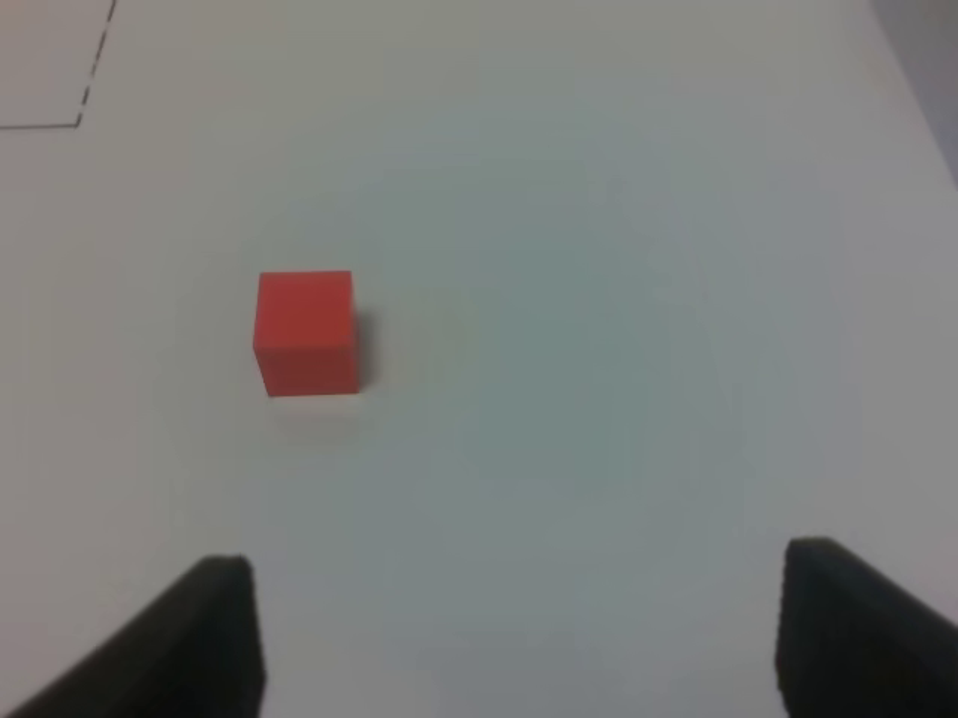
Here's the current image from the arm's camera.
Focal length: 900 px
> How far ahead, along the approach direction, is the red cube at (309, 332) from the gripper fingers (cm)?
Looks like 25.8 centimetres.
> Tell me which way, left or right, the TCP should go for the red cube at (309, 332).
I'd say left.
